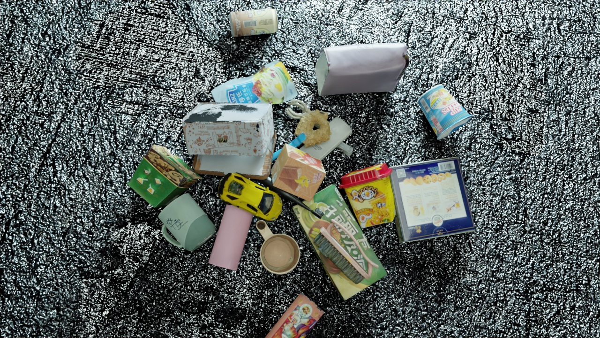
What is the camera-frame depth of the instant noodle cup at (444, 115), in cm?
106.0
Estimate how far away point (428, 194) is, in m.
1.012
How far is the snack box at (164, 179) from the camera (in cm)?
95.8
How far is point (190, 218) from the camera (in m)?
0.916
